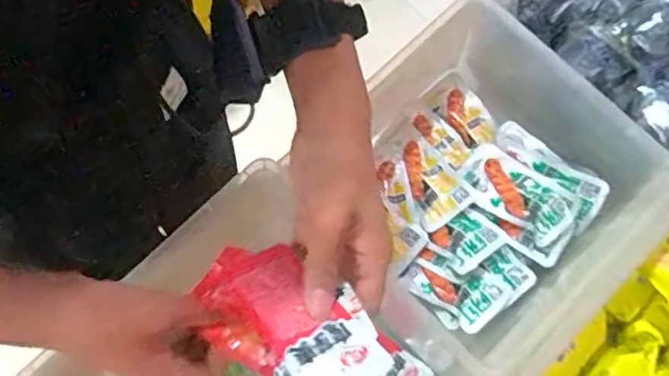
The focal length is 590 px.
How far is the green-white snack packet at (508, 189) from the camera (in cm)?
66.5
